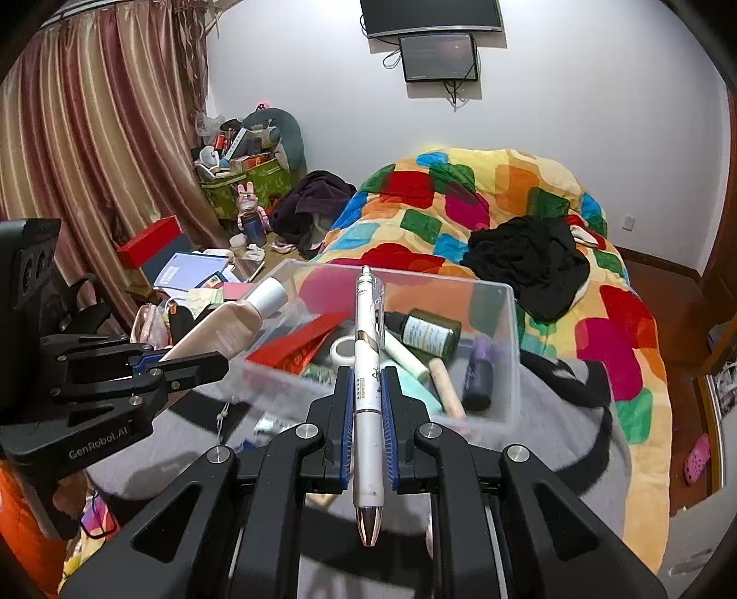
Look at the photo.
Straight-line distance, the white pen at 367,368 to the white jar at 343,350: seventeen centimetres.
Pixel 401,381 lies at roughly twenty-five centimetres from the camera.
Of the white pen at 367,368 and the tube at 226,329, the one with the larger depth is the tube.
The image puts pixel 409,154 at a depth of one hundred fifty-three centimetres.
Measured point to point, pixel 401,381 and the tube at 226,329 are sixteen centimetres apart.
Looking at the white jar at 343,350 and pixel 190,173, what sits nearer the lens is the white jar at 343,350.
